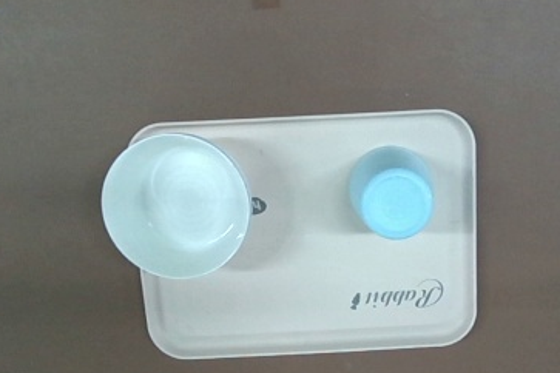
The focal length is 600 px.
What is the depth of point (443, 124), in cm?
52.9
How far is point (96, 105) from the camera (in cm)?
51.9
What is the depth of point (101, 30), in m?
0.506
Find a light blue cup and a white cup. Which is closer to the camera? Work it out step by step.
Light blue cup: at (392, 201), depth ≈ 45.2 cm
White cup: at (176, 194), depth ≈ 51.9 cm
Depths: 45.2 < 51.9
Closer to the camera: light blue cup
